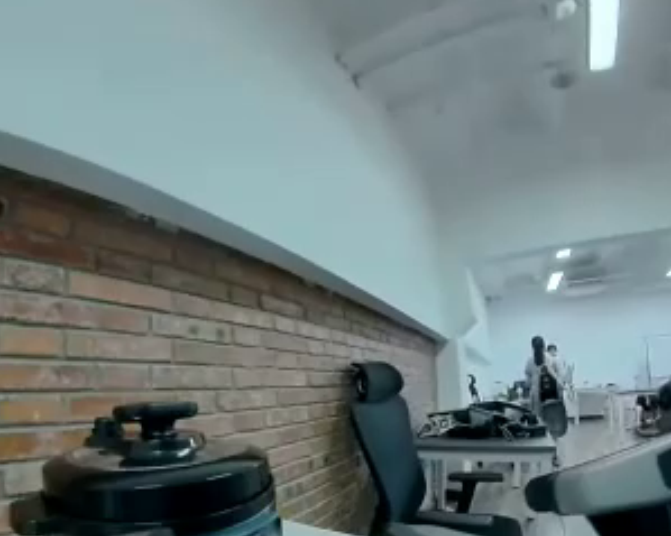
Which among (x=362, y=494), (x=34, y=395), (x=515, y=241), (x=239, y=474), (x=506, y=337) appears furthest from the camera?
(x=506, y=337)

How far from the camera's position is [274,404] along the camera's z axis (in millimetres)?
919

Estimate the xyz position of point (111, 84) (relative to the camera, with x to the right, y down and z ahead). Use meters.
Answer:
(-0.400, -0.377, 0.556)

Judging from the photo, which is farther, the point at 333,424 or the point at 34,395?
the point at 333,424

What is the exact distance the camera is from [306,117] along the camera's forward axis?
4.204 feet

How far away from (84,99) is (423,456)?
179.1cm

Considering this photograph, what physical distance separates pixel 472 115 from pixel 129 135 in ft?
9.48

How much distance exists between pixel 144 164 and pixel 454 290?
9.058 ft

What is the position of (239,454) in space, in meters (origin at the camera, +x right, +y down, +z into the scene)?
(-0.089, 0.175, 0.277)

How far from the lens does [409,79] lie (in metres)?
2.43

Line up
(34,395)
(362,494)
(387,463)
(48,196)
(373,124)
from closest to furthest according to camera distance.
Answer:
(34,395)
(48,196)
(387,463)
(362,494)
(373,124)

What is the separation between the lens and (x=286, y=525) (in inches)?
21.99

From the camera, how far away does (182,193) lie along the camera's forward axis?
649 mm

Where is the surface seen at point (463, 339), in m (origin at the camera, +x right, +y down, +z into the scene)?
(1.138, 0.590, 2.921)

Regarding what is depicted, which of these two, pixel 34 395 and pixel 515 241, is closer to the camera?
pixel 34 395

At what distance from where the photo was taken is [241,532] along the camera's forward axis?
20.3 centimetres

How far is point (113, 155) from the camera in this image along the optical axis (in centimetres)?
52.7

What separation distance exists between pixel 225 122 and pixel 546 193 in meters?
2.87

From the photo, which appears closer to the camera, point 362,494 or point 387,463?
point 387,463

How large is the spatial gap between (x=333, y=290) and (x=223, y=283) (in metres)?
0.54

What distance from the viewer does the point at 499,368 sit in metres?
5.26

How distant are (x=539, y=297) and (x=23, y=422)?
20.308 ft

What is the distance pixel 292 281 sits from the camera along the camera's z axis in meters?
1.16
